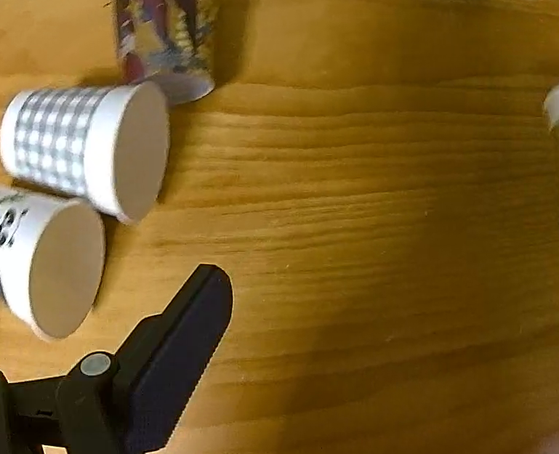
| straight-line distance the surface at column 505, row 374 to the panda cup near column 21, row 251 | 0.273m. |
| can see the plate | No. |
| checked cup position in the image | column 83, row 143 |
